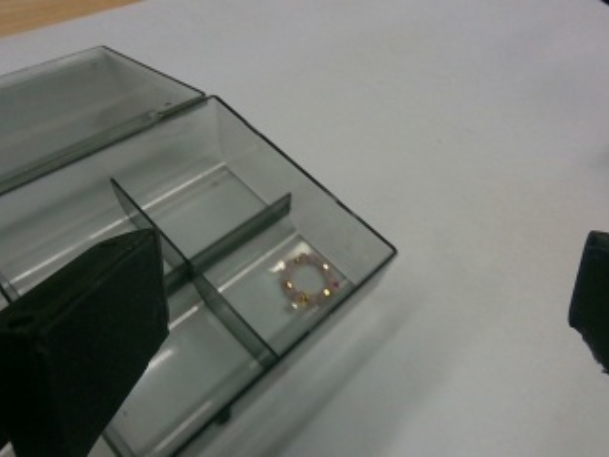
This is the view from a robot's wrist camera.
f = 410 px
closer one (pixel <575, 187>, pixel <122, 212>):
Pixel <122, 212>.
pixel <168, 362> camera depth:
0.18 m.
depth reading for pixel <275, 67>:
0.30 m.
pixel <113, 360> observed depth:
0.07 m.
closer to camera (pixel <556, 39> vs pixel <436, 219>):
Pixel <436, 219>.
